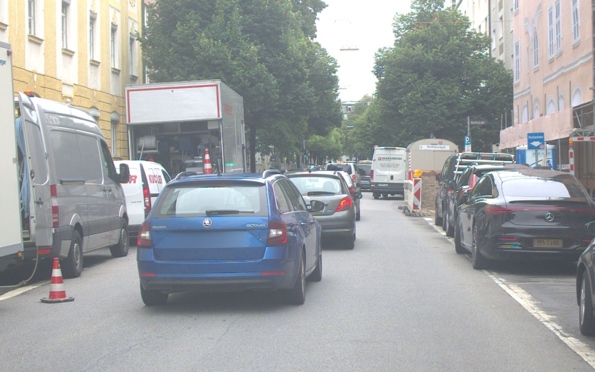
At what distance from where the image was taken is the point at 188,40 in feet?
155

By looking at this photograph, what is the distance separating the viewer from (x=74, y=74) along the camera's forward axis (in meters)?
39.7

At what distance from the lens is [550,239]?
51.8ft

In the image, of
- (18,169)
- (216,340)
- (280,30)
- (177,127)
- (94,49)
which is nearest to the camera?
(216,340)

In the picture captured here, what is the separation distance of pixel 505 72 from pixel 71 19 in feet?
97.7

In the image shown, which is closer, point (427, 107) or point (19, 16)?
point (19, 16)

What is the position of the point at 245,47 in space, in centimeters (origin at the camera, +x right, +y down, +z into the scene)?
(-212, -563, 4593)

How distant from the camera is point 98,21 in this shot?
4305 cm

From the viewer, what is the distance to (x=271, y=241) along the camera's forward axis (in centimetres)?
1102

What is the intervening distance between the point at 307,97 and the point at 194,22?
1274cm

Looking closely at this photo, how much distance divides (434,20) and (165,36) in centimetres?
2228

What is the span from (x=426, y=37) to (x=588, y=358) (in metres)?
55.7

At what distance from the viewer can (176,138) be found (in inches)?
1253

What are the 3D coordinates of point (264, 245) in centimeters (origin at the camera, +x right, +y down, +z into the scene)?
(-33, 58, 1104)

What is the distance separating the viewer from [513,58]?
62.6m

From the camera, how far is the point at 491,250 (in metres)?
16.6

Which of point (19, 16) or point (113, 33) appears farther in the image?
point (113, 33)

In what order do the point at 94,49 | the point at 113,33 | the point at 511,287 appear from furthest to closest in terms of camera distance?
the point at 113,33
the point at 94,49
the point at 511,287

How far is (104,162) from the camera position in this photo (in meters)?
17.8

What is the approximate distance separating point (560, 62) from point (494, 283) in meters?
31.4

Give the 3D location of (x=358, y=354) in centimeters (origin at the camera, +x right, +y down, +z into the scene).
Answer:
(50, 137, 912)

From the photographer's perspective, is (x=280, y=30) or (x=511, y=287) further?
(x=280, y=30)

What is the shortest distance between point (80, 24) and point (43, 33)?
3.99 m
